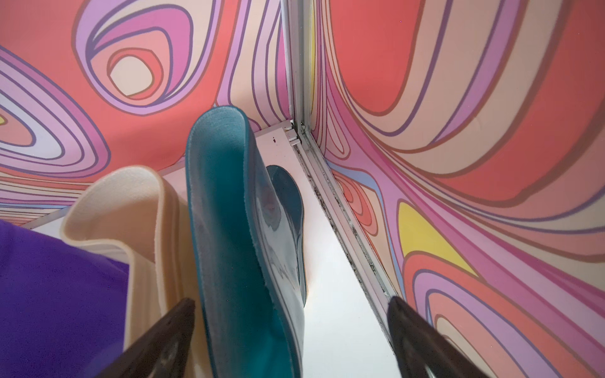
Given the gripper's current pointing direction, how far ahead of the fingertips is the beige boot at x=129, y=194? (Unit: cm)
5.6 centimetres.
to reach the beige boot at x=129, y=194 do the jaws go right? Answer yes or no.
No.
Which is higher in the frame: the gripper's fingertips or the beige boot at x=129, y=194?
The beige boot at x=129, y=194.
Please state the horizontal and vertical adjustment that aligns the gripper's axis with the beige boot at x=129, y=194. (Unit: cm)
Left 10.5 centimetres; up 2.4 centimetres.
